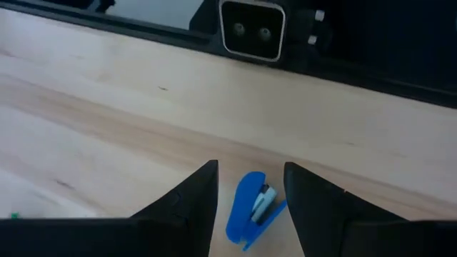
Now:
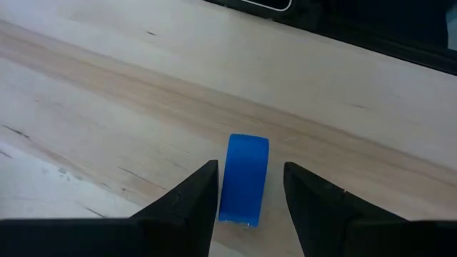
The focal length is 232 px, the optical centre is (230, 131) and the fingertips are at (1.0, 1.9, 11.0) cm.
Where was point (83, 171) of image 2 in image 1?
[114, 214]
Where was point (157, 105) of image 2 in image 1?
[171, 154]
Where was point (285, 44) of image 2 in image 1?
[282, 89]
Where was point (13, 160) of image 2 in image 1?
[62, 207]
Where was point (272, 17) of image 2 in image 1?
[268, 65]
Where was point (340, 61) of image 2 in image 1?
[336, 102]
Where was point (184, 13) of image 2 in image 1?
[190, 68]
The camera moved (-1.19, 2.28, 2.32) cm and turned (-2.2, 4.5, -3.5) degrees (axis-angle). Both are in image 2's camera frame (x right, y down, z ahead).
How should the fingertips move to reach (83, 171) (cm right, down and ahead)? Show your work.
In image 1: (114, 214)
Lens distortion: small
Without the rotation = (114, 214) rotated by (2.2, -4.5, 3.5) degrees = (87, 200)
Shift in y = 200 - 171 = 29 px
Pixels from centre = 200 - 131 = 69 px
Depth = (focal length × move down - pixels from centre × move ahead) / shift = (232 × 2.28 - 69 × 2.32) / 29 = (528.96 - 160.08) / 29 = 368.88 / 29 = 12.7 cm
Right of the camera = (x - centre x) × depth / focal length = (83 - 230) × 12.7 / 232 = -8.0 cm
Down from the camera = (y - centre y) × depth / focal length = (171 - 131) × 12.7 / 232 = 2.2 cm
From the fingertips = (right, down, depth) - fingertips = (-8.0, 2.2, 12.7) - (1.0, 1.9, 11.0) = (-9.0, 0.3, 1.7) cm
Between the fingers? no
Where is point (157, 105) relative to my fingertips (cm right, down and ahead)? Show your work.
In image 1: (171, 154)
Lens distortion: small
Without the rotation = (171, 154) rotated by (2.2, -4.5, 3.5) degrees = (150, 141)
Shift in y = 141 - 105 = 36 px
Pixels from centre = 141 - 131 = 10 px
Depth = (focal length × move down - pixels from centre × move ahead) / shift = (232 × 2.28 - 10 × 2.32) / 36 = (528.96 - 23.2) / 36 = 505.76 / 36 = 14.0 cm
Right of the camera = (x - centre x) × depth / focal length = (157 - 230) × 14.0 / 232 = -4.4 cm
Down from the camera = (y - centre y) × depth / focal length = (105 - 131) × 14.0 / 232 = -1.6 cm
From the fingertips = (right, down, depth) - fingertips = (-4.4, -1.6, 14.0) - (1.0, 1.9, 11.0) = (-5.4, -3.5, 3.0) cm
Between the fingers? no
